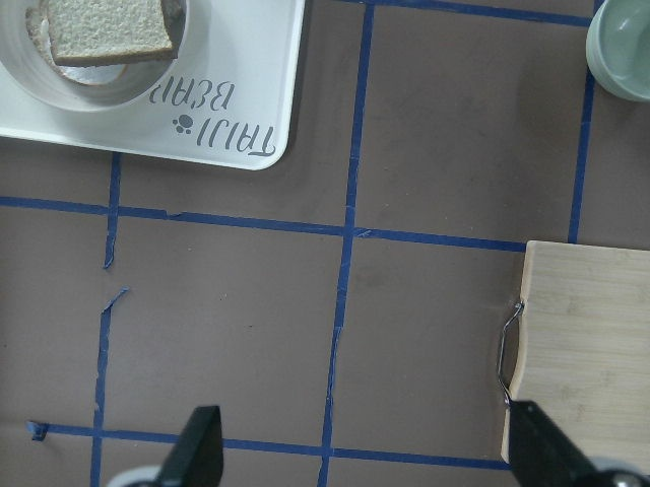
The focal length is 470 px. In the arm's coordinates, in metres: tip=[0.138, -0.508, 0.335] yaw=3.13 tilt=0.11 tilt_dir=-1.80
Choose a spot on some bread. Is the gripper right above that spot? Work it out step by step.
Bread: at (106, 25)
Going straight down, the gripper lands at: (332, 298)
Offset right in the image ≈ -0.205 m
Offset up in the image ≈ 0.263 m
Image right, in the arm's axes = (cos(yaw), sin(yaw)) = (cos(3.13), sin(3.13)) = (-1.000, 0.012)
Image up, in the arm's axes = (-sin(yaw), cos(yaw)) = (-0.012, -1.000)
Move = offset right * image right + offset up * image up = -0.205 * (-1.000, 0.012) + 0.263 * (-0.012, -1.000) = (0.202, -0.265) m
Target = tip + move = (0.138, -0.508) + (0.202, -0.265) = (0.340, -0.773) m
Distance to move = sqrt(0.202^2 + (-0.265)^2) = 0.333 m
Lined up (within 0.02 m)? 0.333 >= 0.02, so no
